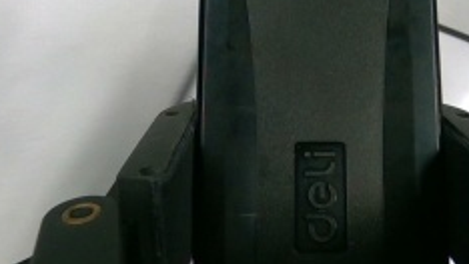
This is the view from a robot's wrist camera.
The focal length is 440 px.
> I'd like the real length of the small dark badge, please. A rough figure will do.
about 2 cm
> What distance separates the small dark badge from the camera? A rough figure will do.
about 8 cm
